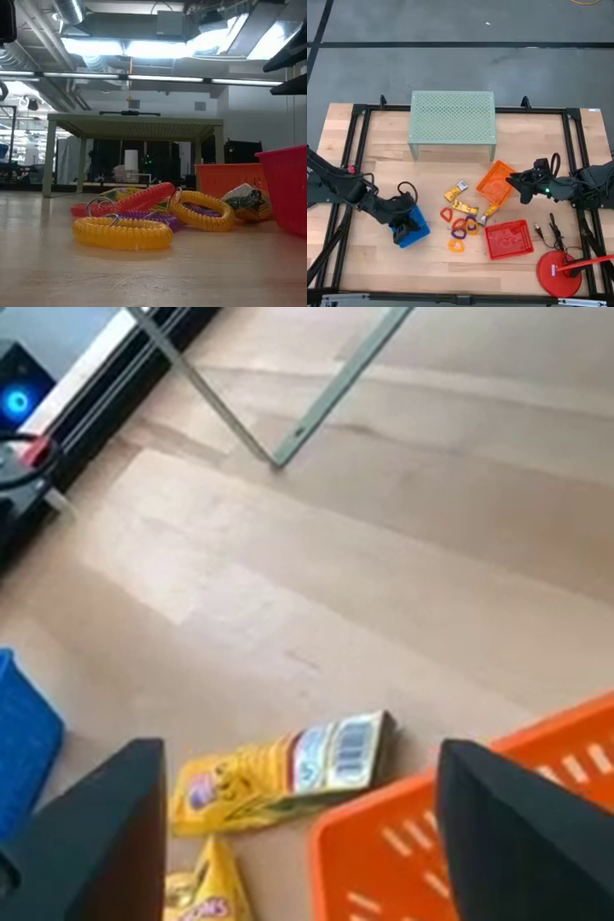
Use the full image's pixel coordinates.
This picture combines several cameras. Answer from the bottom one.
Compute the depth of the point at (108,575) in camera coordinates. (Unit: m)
It's 0.542 m away.
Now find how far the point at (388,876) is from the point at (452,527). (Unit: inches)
The distance is about 6.9 in.
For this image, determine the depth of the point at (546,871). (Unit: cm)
Its depth is about 8.0 cm.
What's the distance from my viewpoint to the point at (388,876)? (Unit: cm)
That's 26.1 cm.
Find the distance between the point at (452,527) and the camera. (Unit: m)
I'd estimate 0.387 m.
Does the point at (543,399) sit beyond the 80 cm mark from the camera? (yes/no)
No
